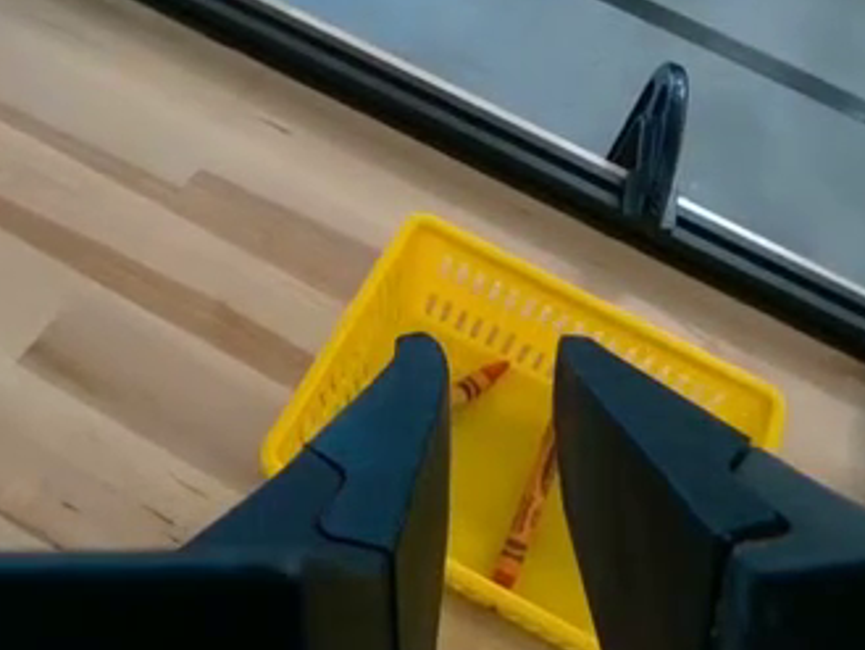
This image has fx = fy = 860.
(1) Gripper aimed at the yellow tray seen at (443, 282), within 40 mm?
Solution: No.
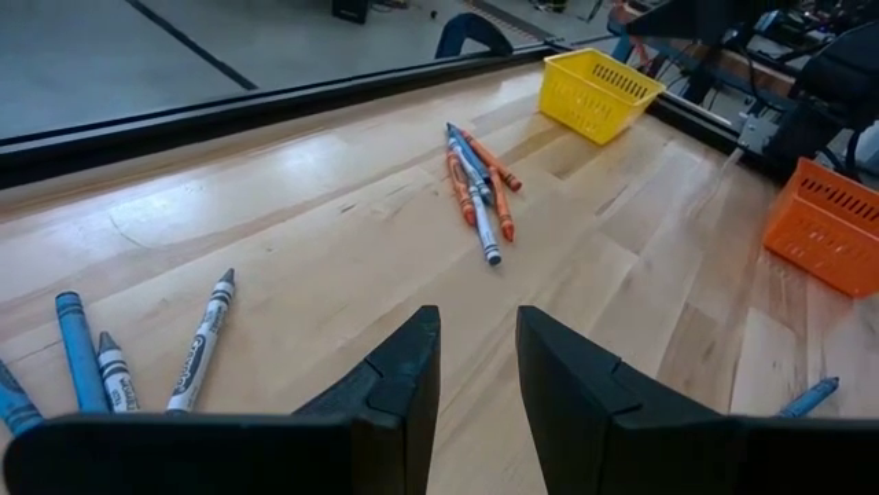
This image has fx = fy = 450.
(2) Gripper aimed at the far-middle crayons seen at (475, 193), within 38 mm?
Solution: Yes.
